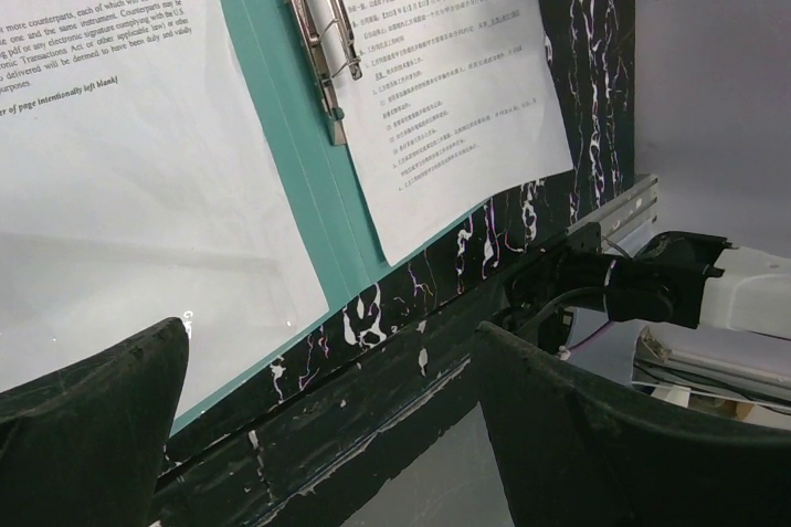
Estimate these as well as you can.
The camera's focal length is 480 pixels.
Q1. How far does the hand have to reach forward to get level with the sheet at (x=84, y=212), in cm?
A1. Approximately 8.5 centimeters.

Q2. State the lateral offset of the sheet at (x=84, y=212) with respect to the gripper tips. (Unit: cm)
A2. Left 11.8 centimeters.

